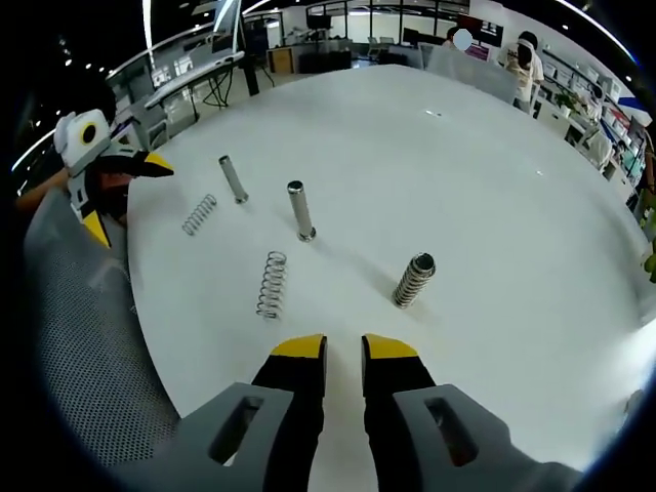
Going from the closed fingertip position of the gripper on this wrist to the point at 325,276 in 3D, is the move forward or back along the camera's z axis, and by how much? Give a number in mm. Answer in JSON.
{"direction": "forward", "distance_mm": 43}

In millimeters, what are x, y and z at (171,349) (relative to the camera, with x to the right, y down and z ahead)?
(-143, 94, 130)

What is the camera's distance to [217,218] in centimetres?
21.3

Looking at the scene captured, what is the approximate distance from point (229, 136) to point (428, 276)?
0.41 metres

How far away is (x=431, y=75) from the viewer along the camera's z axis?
2.227ft

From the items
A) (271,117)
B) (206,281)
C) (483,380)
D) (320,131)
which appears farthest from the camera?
(271,117)

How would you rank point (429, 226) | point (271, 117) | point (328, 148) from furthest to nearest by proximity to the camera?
point (271, 117), point (328, 148), point (429, 226)

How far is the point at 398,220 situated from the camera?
0.20 meters

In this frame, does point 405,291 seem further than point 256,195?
No

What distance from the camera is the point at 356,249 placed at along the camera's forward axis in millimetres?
182

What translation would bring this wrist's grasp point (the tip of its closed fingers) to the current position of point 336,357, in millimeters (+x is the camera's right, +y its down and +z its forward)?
(-4, 16, 6)

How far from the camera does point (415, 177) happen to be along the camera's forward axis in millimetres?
236

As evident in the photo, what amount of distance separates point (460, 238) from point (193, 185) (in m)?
0.34

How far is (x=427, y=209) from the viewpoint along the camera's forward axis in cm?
20.6

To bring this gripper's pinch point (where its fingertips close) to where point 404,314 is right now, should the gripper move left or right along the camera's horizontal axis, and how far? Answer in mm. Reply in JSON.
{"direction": "right", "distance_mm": 46}

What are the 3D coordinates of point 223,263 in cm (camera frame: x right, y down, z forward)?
(-10.3, 2.1, 17.9)

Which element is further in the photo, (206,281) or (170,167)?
(170,167)

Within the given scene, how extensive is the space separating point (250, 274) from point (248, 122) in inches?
14.03

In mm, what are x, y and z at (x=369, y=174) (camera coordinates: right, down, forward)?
(38, -77, 241)

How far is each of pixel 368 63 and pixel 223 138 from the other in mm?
5458

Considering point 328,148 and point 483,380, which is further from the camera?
point 328,148

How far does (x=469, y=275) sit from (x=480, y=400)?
0.11 meters

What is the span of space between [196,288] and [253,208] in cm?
10.2

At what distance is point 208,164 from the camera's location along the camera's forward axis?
0.29 meters

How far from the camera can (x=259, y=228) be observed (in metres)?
0.20

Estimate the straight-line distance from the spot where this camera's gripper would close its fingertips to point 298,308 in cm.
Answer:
4.4

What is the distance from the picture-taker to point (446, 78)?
68.6 cm
